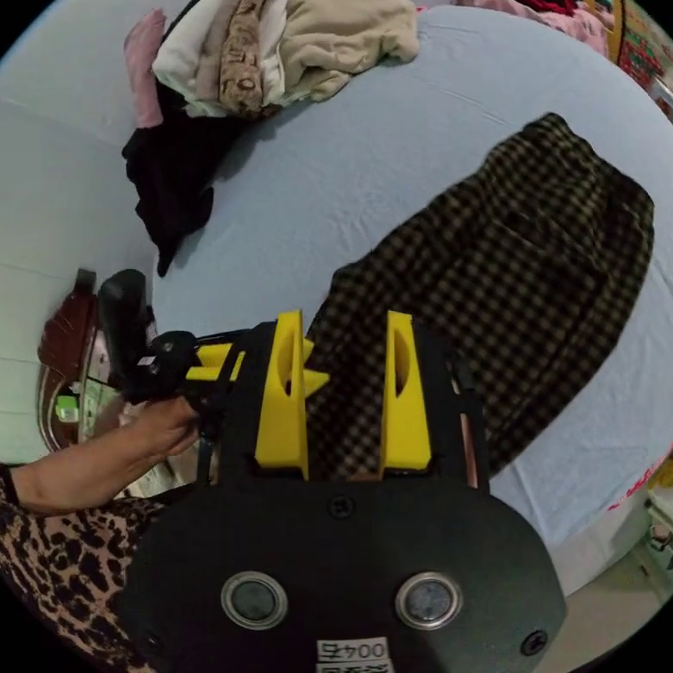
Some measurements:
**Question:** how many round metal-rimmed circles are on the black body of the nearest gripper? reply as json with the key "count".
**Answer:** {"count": 2}

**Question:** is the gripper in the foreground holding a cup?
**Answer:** no, there's no cup

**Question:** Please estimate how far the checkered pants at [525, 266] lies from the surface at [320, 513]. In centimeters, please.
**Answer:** 25.4 centimeters

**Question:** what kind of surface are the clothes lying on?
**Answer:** they're on a flat surface covered with a light blue sheet, next to a pale wall.

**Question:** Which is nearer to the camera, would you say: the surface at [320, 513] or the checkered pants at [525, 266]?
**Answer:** the surface at [320, 513]

